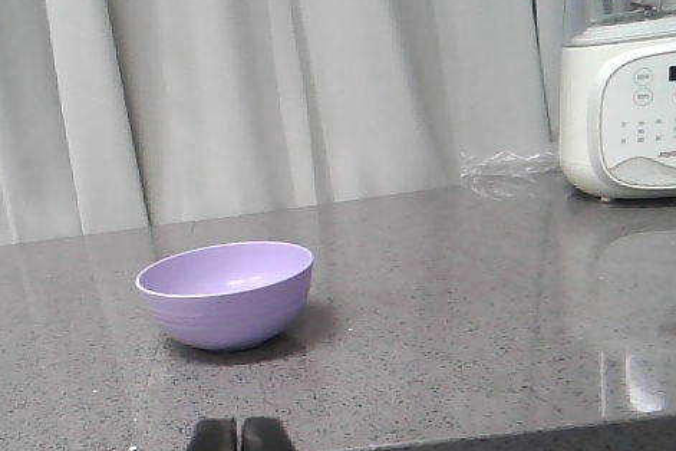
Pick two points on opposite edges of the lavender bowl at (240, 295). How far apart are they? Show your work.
Actual size ≈ 11.4 cm
Edges: (148, 306), (309, 287)
Apparent size = √((309 − 148)² + (306 − 287)²) = 162 px
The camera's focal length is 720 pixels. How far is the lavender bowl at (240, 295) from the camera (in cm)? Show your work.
Distance from the camera = focal length × actual size / apparent size = 720 × 11.4 / 162 = 50.7 cm
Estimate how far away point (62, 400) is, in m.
0.487
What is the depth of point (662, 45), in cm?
68.4
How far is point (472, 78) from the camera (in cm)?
96.1
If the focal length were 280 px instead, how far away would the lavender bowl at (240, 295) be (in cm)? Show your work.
Distance from the camera = focal length × actual size / apparent size = 280 × 11.4 / 162 = 19.7 cm
